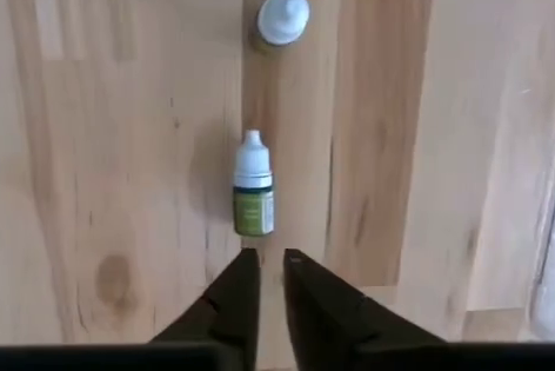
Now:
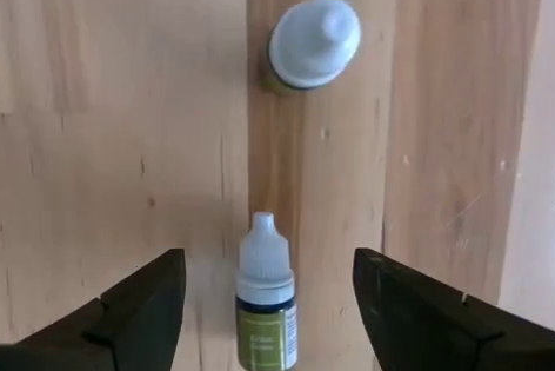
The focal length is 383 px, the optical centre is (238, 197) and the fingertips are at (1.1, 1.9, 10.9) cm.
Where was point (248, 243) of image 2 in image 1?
[241, 150]
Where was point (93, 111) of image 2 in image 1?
[139, 60]
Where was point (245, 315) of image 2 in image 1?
[238, 195]
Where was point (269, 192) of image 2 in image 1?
[256, 116]
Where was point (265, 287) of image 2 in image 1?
[252, 176]
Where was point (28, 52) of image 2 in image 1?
[96, 19]
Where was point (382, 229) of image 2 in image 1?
[331, 145]
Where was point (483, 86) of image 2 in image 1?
[397, 49]
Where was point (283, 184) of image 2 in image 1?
[265, 112]
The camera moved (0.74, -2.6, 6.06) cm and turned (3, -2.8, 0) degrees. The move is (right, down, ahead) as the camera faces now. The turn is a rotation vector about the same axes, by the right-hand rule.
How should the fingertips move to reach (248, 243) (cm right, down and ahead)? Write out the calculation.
Match in image 1: (241, 150)
Lens distortion: small
Corrected for the turn = (241, 150) rotated by (-3, 2.8, 0) degrees = (260, 170)
Disparity in y = 170 − 243 = -73 px
Pixels from centre = 170 − 197 = -27 px
Depth = (focal length × move down − pixels from centre × move ahead) ÷ disparity = (383 × (-2.6) − (-27) × 6.06) ÷ (-73) = (-995.8 − (-163.62)) ÷ (-73) = -832.18 ÷ (-73) = 11.4 cm
Right of the camera = (x − centre x) × depth ÷ focal length = (248 − 238) × 11.4 ÷ 383 = 0.3 cm
Down from the camera = (y − centre y) × depth ÷ focal length = (243 − 197) × 11.4 ÷ 383 = 1.4 cm
Offset = (right, down, depth) − fingertips = (0.3, 1.4, 11.4) − (1.1, 1.9, 10.9) = (-0.8, -0.5, 0.5) cm
Would the fingertips close on that exact spot? maybe
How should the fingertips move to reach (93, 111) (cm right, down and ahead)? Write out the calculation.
Match in image 1: (139, 60)
Lens distortion: small
Corrected for the turn = (139, 60) rotated by (-3, 2.8, 0) degrees = (160, 84)
Disparity in x = 160 − 93 = 67 px
Pixels from centre = 160 − 238 = -78 px
Depth = (focal length × move right − pixels from centre × move ahead) ÷ disparity = (383 × 0.74 − (-78) × 6.06) ÷ 67 = (283.42 − (-472.68)) ÷ 67 = 756.1 ÷ 67 = 11.3 cm
Right of the camera = (x − centre x) × depth ÷ focal length = (93 − 238) × 11.3 ÷ 383 = -4.3 cm
Down from the camera = (y − centre y) × depth ÷ focal length = (111 − 197) × 11.3 ÷ 383 = -2.5 cm
Offset = (right, down, depth) − fingertips = (-4.3, -2.5, 11.3) − (1.1, 1.9, 10.9) = (-5.4, -4.4, 0.4) cm
Would the fingertips close on that exact spot? no
